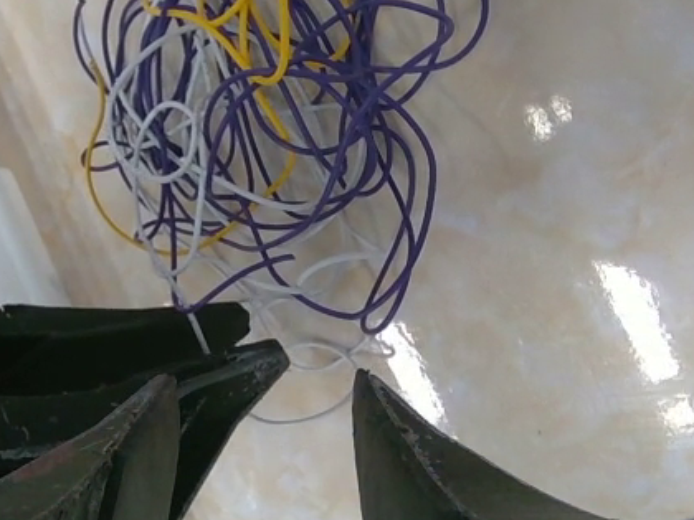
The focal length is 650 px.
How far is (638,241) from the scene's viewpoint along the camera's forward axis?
0.190 m

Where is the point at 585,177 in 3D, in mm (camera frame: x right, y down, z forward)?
(67, -23, 191)

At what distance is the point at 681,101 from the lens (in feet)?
0.575

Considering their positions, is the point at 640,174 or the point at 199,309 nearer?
the point at 640,174

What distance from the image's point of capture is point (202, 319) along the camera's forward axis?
0.691ft

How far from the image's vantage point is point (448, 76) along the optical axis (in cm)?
20.1

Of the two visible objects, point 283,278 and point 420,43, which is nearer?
point 420,43

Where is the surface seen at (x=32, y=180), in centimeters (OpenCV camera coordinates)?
(-15.7, -4.0, 31.0)

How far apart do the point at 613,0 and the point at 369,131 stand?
0.249 feet

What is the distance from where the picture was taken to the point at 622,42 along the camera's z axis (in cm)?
17.7

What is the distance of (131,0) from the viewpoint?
247 millimetres

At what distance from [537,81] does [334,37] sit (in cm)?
6.5

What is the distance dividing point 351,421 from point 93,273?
0.488 feet

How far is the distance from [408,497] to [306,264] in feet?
0.535

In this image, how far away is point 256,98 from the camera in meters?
0.222

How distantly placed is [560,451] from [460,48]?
134 millimetres

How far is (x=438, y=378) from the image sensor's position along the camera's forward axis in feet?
0.768

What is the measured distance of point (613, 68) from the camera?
180 mm

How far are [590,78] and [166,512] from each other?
0.153 meters

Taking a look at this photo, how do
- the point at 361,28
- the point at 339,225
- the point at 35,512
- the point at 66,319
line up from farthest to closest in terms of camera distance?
the point at 339,225
the point at 361,28
the point at 66,319
the point at 35,512

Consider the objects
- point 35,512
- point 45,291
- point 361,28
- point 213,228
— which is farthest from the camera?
point 45,291

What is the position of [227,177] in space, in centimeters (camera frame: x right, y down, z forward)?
(-4.5, -3.1, 24.3)

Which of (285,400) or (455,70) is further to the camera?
(285,400)
